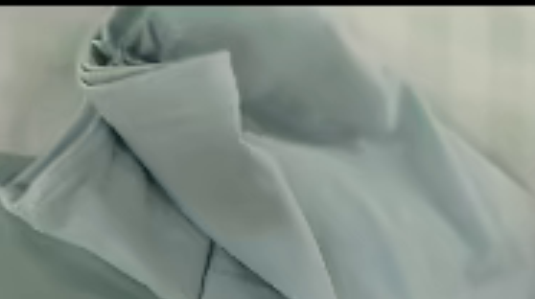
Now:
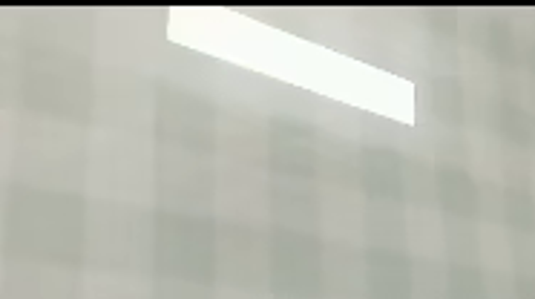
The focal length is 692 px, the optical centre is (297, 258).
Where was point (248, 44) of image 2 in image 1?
out of view
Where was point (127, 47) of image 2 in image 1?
out of view
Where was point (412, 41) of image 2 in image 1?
out of view
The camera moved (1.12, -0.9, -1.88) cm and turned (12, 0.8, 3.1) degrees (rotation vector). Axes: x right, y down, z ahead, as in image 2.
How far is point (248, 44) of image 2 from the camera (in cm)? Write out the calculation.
Same point in image 1: out of view, so can't triangulate
Estimated depth ≈ 45.7 cm
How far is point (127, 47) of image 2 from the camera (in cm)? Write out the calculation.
Same point in image 1: out of view, so can't triangulate
Estimated depth ≈ 40.4 cm
